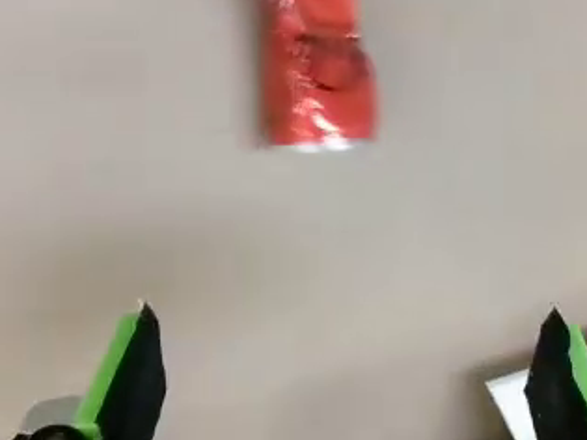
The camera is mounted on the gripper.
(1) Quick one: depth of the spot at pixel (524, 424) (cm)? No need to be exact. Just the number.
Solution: 33
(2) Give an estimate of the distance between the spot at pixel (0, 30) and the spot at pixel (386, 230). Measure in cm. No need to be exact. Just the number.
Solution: 22
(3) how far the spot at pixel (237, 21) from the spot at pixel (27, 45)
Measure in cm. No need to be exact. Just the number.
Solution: 10
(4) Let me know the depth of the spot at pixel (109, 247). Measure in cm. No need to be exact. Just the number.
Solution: 31
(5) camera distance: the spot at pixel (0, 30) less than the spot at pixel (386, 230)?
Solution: yes
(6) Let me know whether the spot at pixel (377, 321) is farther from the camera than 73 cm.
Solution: no
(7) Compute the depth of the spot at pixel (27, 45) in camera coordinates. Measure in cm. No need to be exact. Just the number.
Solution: 29
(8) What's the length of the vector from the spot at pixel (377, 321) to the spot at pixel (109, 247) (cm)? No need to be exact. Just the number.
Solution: 14
